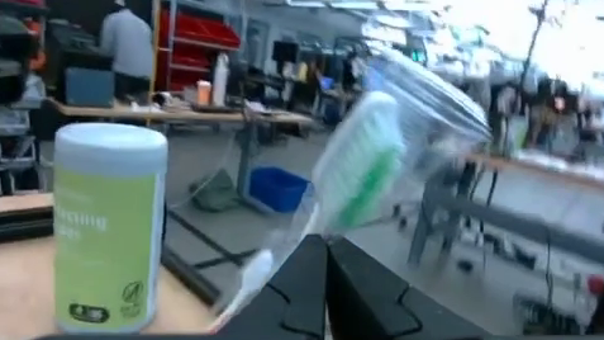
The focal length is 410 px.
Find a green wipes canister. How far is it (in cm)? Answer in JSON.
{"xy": [110, 159], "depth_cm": 37.3}
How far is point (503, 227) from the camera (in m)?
2.33
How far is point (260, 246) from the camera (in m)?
2.68
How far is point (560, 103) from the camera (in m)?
2.39
